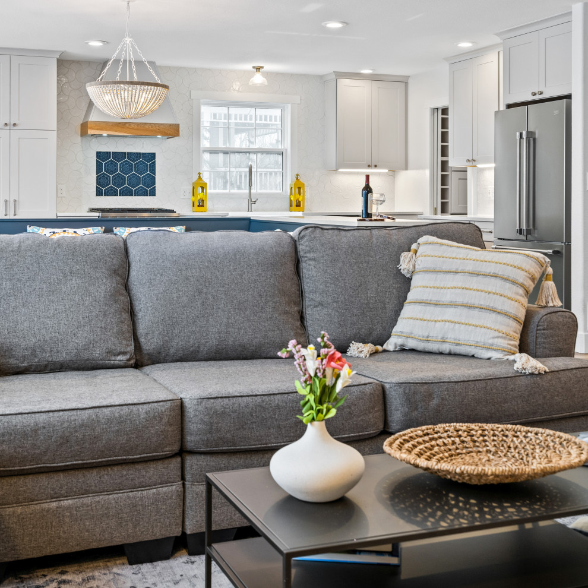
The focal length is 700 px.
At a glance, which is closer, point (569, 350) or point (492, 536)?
point (492, 536)

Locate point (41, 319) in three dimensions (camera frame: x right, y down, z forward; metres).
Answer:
(-0.84, 0.09, 2.35)

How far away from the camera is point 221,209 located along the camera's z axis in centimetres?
782

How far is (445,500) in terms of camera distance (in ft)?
4.54

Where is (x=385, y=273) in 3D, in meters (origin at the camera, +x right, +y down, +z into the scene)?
(0.36, -0.08, 2.81)

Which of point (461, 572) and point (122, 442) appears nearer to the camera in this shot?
point (461, 572)

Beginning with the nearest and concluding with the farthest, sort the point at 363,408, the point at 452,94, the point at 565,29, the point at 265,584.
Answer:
the point at 265,584 → the point at 363,408 → the point at 565,29 → the point at 452,94

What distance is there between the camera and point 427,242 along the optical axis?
9.35 feet

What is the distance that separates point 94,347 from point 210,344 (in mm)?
400

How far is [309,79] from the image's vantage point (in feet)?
26.4

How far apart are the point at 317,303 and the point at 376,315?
0.79 ft

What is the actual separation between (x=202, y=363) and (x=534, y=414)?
113 cm

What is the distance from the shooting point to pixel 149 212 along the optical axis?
270 inches

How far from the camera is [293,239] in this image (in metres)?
2.84

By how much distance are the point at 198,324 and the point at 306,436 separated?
48.0 inches

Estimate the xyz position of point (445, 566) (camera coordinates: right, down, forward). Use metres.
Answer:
(0.31, 0.55, 1.43)

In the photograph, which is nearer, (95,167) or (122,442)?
(122,442)

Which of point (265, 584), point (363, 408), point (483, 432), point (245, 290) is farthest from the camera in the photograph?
point (245, 290)

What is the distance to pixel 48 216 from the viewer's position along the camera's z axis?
6781 millimetres

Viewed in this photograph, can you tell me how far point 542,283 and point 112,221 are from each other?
376 centimetres

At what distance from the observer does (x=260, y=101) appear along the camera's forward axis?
7875mm

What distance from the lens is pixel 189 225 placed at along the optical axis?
204 inches

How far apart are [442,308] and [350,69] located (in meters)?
5.61
